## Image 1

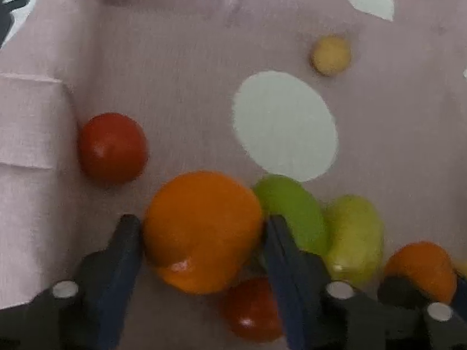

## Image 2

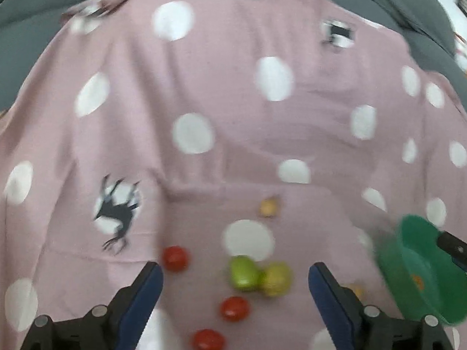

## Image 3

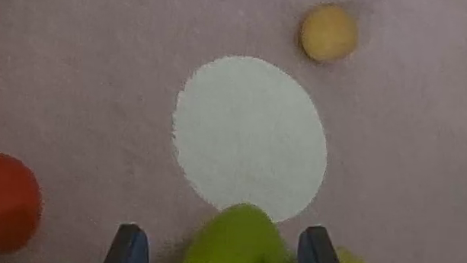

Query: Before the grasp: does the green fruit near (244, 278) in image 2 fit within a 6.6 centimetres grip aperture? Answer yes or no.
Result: Yes.
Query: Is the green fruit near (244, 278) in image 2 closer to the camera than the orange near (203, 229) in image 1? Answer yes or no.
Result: No.
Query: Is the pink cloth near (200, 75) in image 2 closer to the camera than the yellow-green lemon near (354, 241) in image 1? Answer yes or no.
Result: No.
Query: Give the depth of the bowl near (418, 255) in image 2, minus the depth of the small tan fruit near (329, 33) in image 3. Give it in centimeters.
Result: 11.8 centimetres.
